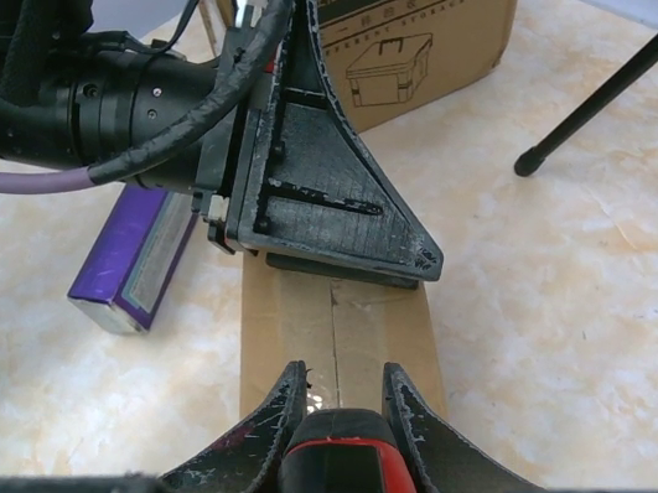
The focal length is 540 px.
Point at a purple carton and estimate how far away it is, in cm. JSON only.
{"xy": [123, 279], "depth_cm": 38.2}
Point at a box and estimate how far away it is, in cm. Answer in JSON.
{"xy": [410, 48], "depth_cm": 43.4}
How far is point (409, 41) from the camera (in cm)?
42.8
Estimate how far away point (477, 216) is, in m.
0.44
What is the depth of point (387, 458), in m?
0.08
